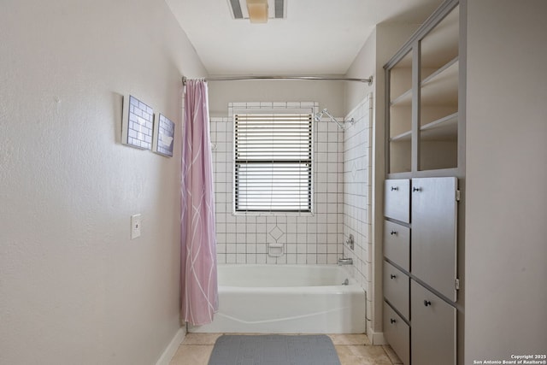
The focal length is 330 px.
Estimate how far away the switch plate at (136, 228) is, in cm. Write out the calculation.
Opposite edges: (136, 214), (136, 238)
Real size ~ 12.1 cm
Size in pixels = 238 - 214 = 24 px
Distance from the camera = focal length * real size / size in pixels = 330 * 12.1 / 24 = 166.4 cm
